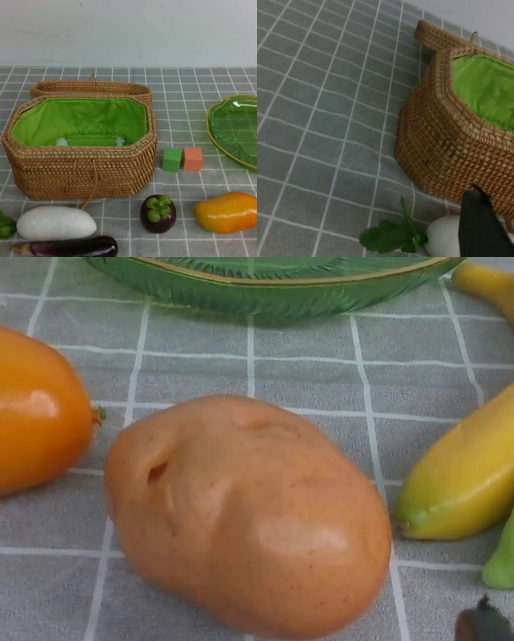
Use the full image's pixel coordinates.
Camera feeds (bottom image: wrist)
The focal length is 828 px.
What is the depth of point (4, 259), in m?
0.410
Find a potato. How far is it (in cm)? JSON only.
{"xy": [243, 514], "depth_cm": 21.8}
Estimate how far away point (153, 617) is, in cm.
25.8
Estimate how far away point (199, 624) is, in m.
0.257
